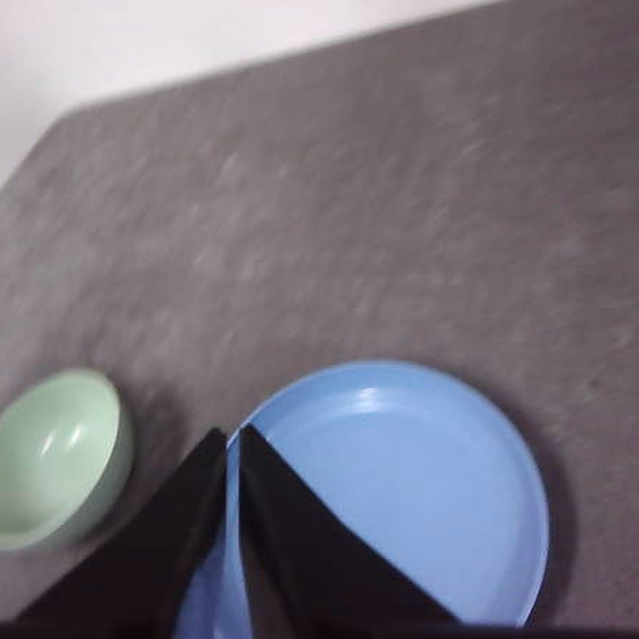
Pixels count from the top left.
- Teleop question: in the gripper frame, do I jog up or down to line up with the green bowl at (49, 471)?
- It's down in the gripper's frame.
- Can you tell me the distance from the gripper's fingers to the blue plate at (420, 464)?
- That's about 11.4 in.
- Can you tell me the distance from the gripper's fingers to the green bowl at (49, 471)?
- That's about 17.5 in.
